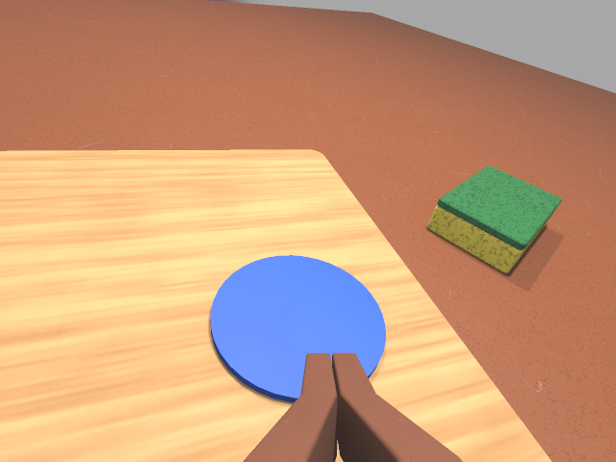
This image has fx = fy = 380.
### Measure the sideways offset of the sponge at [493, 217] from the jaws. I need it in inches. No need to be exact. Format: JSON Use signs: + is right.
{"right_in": 5}

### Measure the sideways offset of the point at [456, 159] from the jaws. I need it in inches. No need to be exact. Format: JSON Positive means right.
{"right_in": 6}

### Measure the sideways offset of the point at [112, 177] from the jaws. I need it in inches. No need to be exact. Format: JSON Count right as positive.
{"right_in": -6}

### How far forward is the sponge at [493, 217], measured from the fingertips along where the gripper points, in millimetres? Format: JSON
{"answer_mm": 121}

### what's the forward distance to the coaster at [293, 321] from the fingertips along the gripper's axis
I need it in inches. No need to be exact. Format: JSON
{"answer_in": 2}

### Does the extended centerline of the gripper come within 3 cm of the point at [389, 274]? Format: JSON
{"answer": false}

